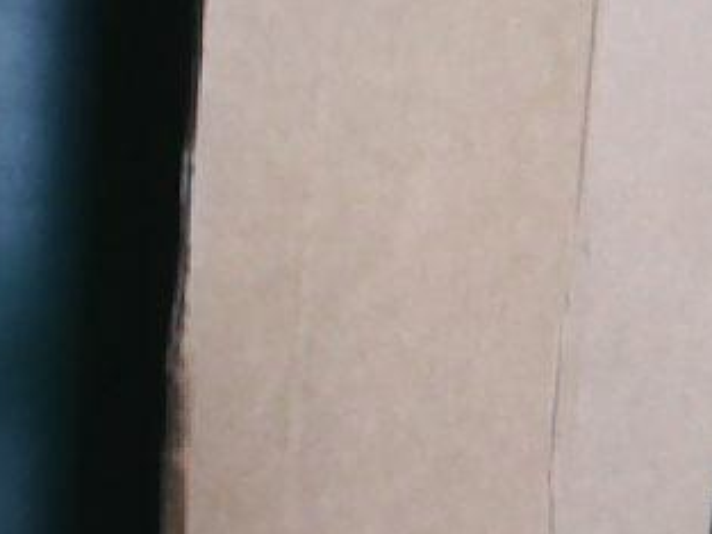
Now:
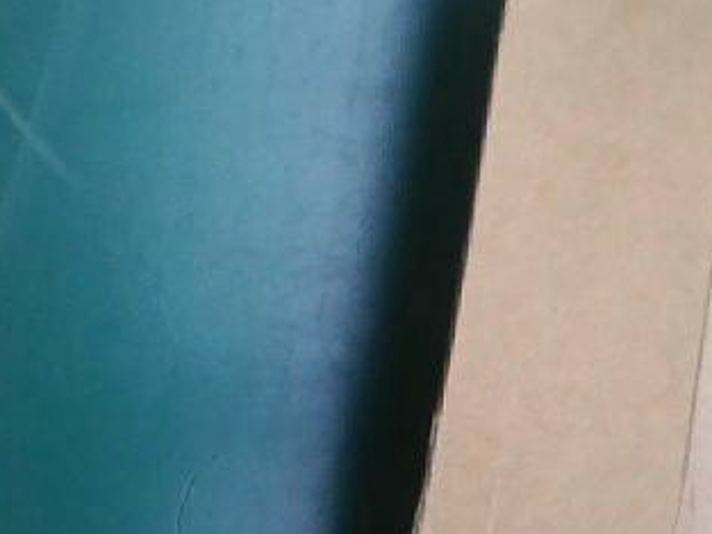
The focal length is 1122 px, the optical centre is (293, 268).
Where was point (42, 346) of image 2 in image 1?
out of view
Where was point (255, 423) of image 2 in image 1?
out of view
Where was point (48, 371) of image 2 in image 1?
out of view
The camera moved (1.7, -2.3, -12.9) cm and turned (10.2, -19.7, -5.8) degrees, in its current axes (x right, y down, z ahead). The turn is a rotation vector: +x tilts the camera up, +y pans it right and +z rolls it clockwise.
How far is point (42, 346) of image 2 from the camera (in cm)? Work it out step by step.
In image 1: out of view, so can't triangulate
Depth by eye ~ 29.2 cm
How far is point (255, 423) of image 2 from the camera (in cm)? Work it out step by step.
In image 1: out of view, so can't triangulate
Depth by eye ~ 29.9 cm
